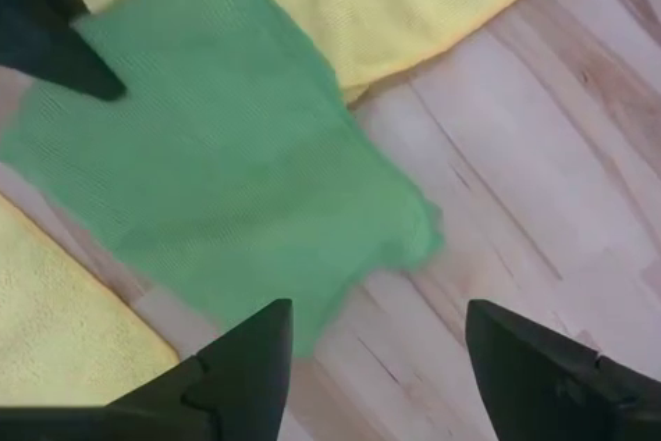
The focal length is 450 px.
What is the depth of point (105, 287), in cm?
29.5
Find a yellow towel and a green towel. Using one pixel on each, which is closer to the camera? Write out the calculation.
Yellow towel: pixel (16, 334), depth ~ 30.2 cm
Green towel: pixel (241, 198), depth ~ 26.6 cm
Compare the depths: 26.6 < 30.2
Answer: green towel
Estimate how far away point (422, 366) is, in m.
0.28
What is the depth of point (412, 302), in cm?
27.8
